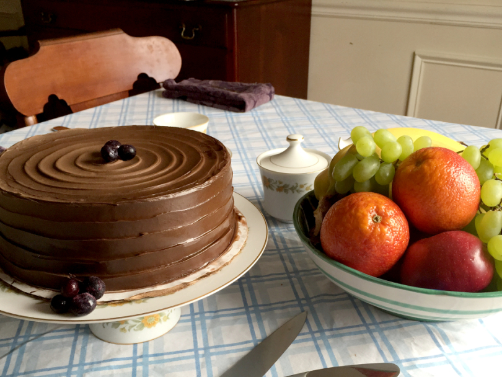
distance from camera to the red apple located at x=448, y=263: 19 inches
the red apple located at x=448, y=263 tip-to-tip length: 3 inches
